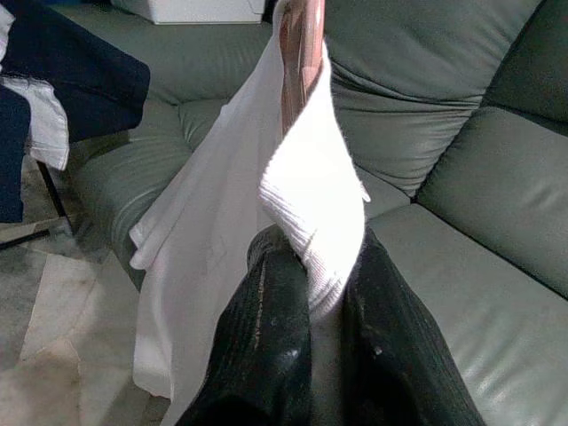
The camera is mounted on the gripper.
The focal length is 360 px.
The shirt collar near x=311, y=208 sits 2.7 inches from the camera.
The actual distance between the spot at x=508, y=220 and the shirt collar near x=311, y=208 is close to 25.9 inches.
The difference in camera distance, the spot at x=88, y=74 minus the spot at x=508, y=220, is -6.8 inches.
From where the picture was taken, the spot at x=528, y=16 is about 24.6 inches away.
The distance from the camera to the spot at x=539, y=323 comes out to 20.0 inches.
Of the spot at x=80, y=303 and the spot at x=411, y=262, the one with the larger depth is the spot at x=80, y=303.
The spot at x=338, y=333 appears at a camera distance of 2.6 inches.
